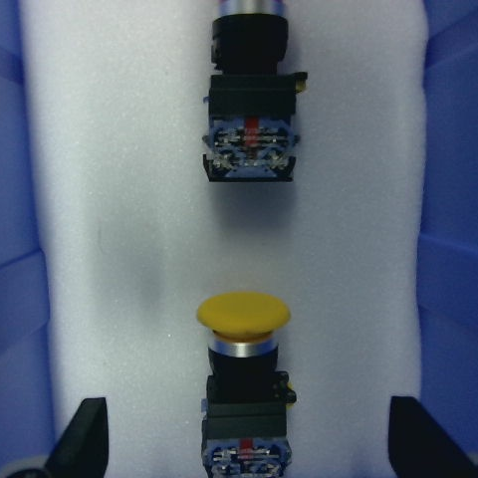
- the yellow-capped button at (244, 316) z-depth: 19.0 centimetres
- finger alignment to the yellow-capped button at (244, 316): left 0.1 centimetres, then up 2.3 centimetres
